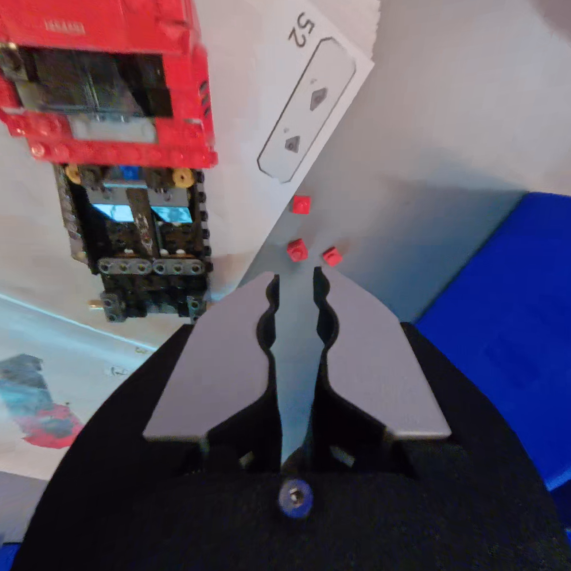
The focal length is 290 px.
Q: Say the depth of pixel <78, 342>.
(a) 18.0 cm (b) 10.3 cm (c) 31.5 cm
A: a
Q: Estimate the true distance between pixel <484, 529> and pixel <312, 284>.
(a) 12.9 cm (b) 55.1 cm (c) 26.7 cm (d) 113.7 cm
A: a
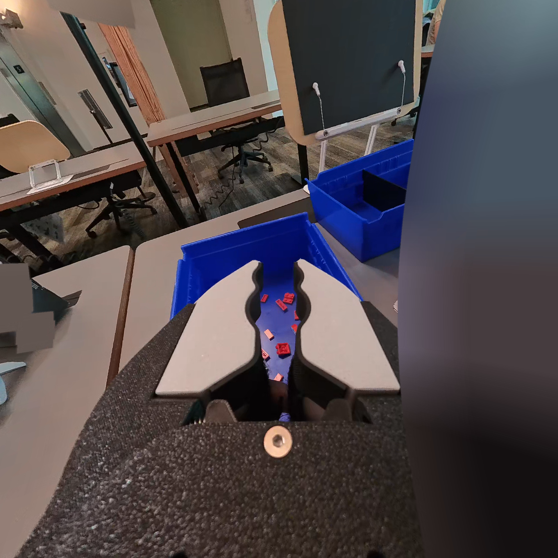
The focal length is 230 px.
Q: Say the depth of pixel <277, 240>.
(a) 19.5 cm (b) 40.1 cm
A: b
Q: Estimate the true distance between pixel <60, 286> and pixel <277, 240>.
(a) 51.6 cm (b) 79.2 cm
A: a
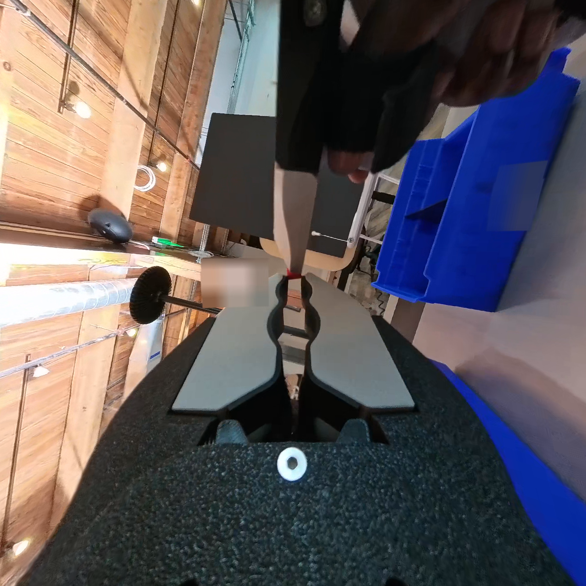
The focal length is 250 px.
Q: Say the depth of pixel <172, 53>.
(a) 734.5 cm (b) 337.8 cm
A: b
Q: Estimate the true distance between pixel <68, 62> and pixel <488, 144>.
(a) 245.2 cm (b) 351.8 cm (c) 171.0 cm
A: b
